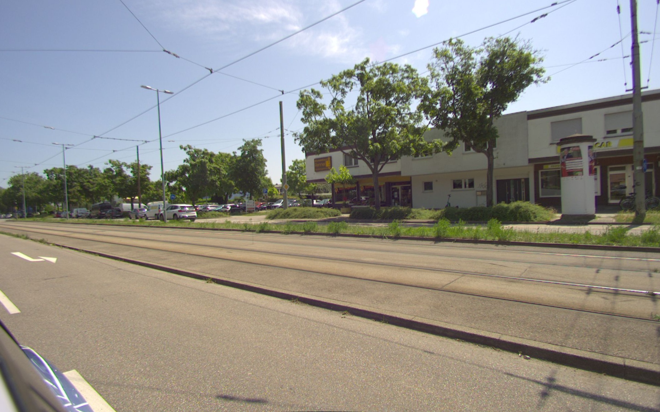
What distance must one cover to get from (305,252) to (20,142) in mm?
22484

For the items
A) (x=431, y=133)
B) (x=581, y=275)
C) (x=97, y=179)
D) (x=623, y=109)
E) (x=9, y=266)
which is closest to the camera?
(x=581, y=275)

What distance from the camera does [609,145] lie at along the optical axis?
2142 centimetres

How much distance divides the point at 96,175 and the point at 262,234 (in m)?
65.6

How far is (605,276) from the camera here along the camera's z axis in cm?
560

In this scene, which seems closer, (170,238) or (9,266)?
(9,266)

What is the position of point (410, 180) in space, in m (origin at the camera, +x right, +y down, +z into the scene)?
(8.15, -2.27, 32.63)

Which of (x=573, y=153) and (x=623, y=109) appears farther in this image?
(x=623, y=109)

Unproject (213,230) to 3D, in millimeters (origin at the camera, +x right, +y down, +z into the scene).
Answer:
(-6310, 1400, 19497)

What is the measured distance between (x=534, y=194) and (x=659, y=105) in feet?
27.8

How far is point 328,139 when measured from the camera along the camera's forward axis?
2638 centimetres

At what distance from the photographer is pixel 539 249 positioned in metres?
8.67

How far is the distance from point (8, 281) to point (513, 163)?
27.4 meters

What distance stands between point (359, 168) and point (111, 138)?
2107 cm

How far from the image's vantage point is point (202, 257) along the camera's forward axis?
10025 mm

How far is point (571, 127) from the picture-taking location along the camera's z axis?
22.8 metres

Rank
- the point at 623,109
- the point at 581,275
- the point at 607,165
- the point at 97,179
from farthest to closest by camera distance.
the point at 97,179 > the point at 607,165 > the point at 623,109 > the point at 581,275

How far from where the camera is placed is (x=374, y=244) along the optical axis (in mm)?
11063

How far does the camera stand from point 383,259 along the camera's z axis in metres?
8.23

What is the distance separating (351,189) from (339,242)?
25521 mm

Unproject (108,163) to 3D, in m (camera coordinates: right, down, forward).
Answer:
(-36.00, -6.69, 56.98)

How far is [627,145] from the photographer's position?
20.9 m

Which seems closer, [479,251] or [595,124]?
[479,251]
